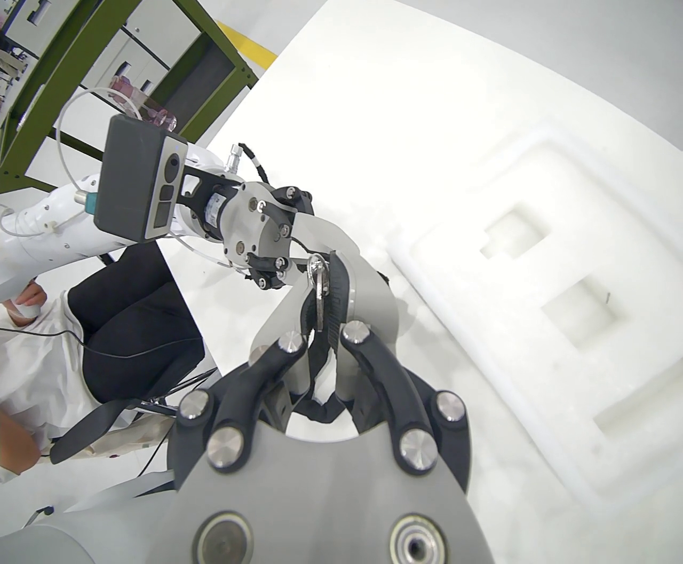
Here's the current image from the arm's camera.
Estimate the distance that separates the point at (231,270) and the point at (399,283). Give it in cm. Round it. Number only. 28
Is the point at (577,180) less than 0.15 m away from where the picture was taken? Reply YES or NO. NO.
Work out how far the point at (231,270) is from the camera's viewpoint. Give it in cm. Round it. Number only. 43
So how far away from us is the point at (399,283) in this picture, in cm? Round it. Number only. 31
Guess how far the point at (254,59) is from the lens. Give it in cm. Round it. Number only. 148
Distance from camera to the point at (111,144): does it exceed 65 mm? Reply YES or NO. YES.
